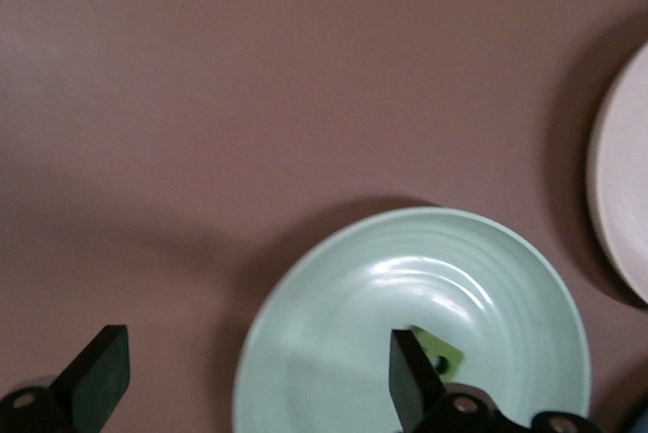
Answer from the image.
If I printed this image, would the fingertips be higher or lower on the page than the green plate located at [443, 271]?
The fingertips are lower in the image.
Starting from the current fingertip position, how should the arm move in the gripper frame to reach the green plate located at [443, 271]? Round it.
Travel 4 inches to the right, 0 inches up and 4 inches forward.
